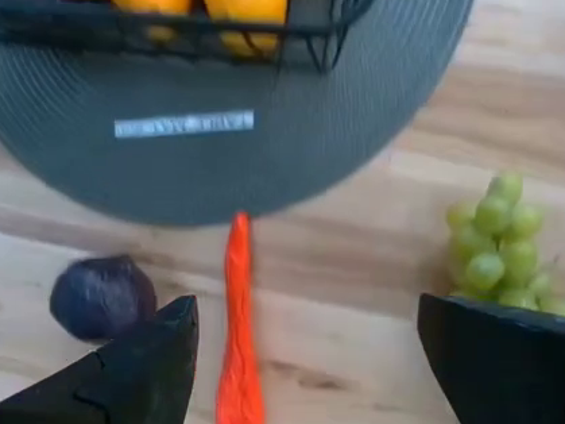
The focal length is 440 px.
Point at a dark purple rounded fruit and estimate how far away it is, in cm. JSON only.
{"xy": [104, 297], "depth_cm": 25.5}
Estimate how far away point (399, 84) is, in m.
0.28
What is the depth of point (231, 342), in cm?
27.3
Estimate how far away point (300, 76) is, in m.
0.29
